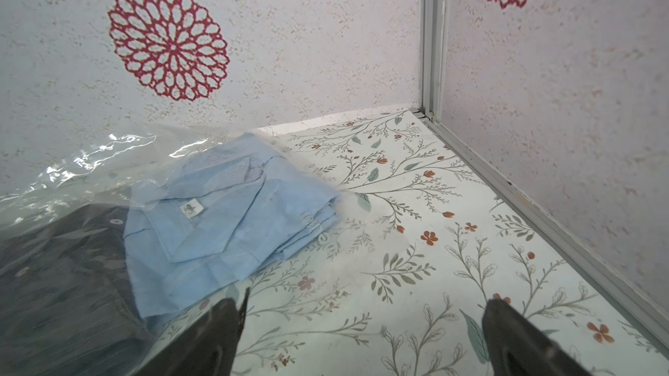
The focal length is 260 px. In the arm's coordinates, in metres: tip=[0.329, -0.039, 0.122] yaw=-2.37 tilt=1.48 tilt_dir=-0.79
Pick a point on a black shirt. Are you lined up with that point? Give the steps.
Black shirt: at (59, 282)
Where the gripper would land if lowered straight down: below the image
Error right in the image ≈ -0.293 m
Error up in the image ≈ 0.094 m
Image right, in the arm's axes = (cos(yaw), sin(yaw)) = (cos(-2.37), sin(-2.37)) = (-0.717, -0.697)
Image up, in the arm's axes = (-sin(yaw), cos(yaw)) = (0.697, -0.717)
Move = error right * image right + error up * image up = -0.293 * (-0.717, -0.697) + 0.094 * (0.697, -0.717) = (0.276, 0.137) m
New position = tip + move = (0.329, -0.039) + (0.276, 0.137) = (0.605, 0.098) m
Distance to move = sqrt(0.276^2 + 0.137^2) = 0.308 m
Lined up (within 0.02 m)? 0.308 >= 0.02, so no
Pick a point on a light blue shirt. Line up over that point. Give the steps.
Light blue shirt: at (222, 219)
Where the gripper would land if lowered straight down: below the image
Error right in the image ≈ -0.175 m
Error up in the image ≈ 0.166 m
Image right, in the arm's axes = (cos(yaw), sin(yaw)) = (cos(-2.37), sin(-2.37)) = (-0.717, -0.697)
Image up, in the arm's axes = (-sin(yaw), cos(yaw)) = (0.697, -0.717)
Move = error right * image right + error up * image up = -0.175 * (-0.717, -0.697) + 0.166 * (0.697, -0.717) = (0.241, 0.003) m
New position = tip + move = (0.329, -0.039) + (0.241, 0.003) = (0.570, -0.036) m
Distance to move = sqrt(0.241^2 + 0.003^2) = 0.241 m
Lined up already (within 0.02 m)? 0.241 >= 0.02, so no
